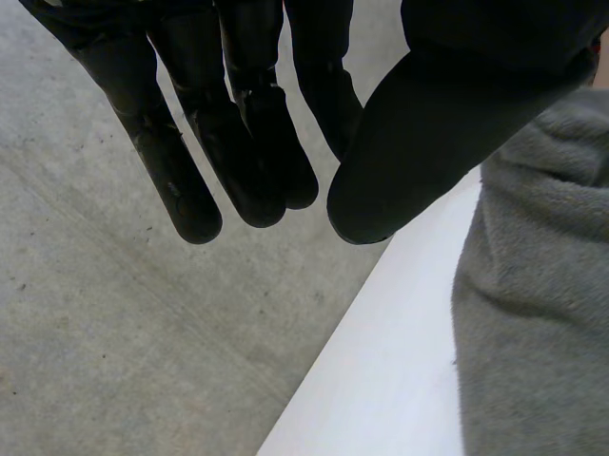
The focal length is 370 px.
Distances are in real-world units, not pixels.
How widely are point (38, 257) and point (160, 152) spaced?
25.12 inches

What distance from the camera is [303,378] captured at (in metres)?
0.75

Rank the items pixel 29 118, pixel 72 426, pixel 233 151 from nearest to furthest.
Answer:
pixel 233 151 → pixel 72 426 → pixel 29 118

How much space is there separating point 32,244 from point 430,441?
67.0 cm

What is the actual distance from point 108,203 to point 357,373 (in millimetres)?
546

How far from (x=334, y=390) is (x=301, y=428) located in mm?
83

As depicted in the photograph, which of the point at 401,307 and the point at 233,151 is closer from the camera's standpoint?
the point at 233,151

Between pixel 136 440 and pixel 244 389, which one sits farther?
pixel 244 389

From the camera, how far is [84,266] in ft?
2.12

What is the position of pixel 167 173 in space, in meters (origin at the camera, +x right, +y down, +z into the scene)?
(-0.046, -0.019, 0.124)

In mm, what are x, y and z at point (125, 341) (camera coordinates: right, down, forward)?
(-309, 190, 636)

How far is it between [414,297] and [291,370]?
28.3 cm

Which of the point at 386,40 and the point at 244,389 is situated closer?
the point at 244,389

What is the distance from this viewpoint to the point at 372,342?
67.5 centimetres

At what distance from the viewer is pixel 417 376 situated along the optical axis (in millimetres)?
531

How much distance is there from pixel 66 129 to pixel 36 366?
42.2cm

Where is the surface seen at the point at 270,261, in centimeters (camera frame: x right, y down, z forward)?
(-7.4, 6.5, 80.1)

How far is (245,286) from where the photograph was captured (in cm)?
76.0

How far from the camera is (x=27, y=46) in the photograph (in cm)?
70.6

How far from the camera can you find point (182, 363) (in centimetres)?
66.5

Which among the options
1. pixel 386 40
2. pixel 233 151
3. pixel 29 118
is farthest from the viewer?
pixel 386 40

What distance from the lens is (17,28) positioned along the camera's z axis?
0.71 m

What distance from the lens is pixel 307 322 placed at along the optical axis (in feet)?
2.61
